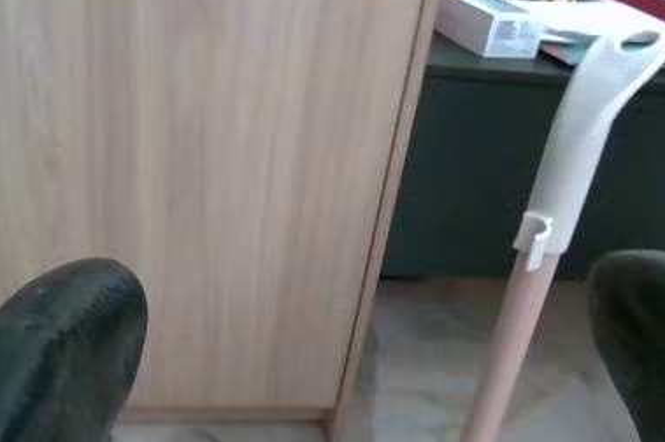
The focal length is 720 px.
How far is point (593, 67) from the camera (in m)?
0.32
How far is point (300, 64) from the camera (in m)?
0.75
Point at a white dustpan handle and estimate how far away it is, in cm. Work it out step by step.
Position in the image: (609, 76)
Edges: (522, 250), (630, 48)
Span in the image = √((630 − 522)² + (250 − 48)²) = 229 px
True span ≈ 10.3 cm
Depth = focal length × true span ÷ span in the image = 720 × 10.3 ÷ 229 = 32.4 cm
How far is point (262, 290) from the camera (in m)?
0.92
